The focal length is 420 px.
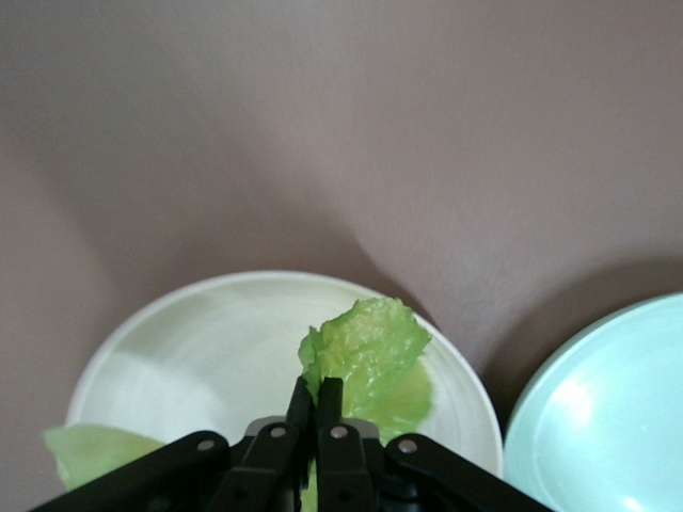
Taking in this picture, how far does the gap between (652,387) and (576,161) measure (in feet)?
0.432

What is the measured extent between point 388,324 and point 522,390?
0.379 ft

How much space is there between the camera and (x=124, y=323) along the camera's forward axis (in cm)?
22.7

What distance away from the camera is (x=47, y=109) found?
201mm

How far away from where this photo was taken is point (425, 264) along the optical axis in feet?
0.708

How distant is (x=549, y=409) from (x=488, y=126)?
151 mm

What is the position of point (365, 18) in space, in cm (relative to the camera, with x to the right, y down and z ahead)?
(1.0, -11.2, 18.9)

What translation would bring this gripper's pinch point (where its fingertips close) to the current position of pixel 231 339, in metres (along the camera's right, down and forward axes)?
(-0.049, -0.021, 0.052)

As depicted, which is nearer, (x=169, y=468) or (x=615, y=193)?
(x=169, y=468)

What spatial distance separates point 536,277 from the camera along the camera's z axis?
216 millimetres

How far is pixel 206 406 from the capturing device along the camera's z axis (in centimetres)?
22.6

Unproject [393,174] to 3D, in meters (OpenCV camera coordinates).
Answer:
(0.024, -0.043, 0.206)

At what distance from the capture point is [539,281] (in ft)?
0.711

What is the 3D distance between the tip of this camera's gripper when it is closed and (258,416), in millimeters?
77

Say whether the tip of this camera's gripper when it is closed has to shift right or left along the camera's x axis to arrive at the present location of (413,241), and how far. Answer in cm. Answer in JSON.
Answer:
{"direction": "right", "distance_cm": 4.6}

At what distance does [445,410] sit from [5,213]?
9.84 inches

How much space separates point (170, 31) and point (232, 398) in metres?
0.187

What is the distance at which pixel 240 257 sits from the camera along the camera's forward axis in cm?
21.7

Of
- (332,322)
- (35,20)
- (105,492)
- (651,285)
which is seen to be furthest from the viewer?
(651,285)

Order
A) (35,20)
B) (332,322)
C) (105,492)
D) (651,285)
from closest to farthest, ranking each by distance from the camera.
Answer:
(105,492) < (332,322) < (35,20) < (651,285)

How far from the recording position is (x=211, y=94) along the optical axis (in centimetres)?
19.8

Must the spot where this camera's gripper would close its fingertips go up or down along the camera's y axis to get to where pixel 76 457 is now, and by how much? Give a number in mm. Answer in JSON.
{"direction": "down", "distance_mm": 32}

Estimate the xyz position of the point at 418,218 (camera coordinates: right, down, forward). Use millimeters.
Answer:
(38, -22, 210)

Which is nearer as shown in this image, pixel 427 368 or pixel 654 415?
pixel 427 368

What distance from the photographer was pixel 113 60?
0.641 feet

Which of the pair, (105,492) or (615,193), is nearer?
(105,492)

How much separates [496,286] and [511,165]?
0.062 metres
